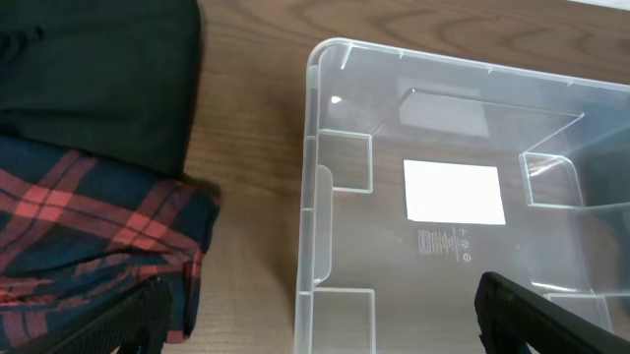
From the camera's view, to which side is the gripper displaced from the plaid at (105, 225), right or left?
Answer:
right
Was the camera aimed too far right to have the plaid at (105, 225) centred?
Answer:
yes
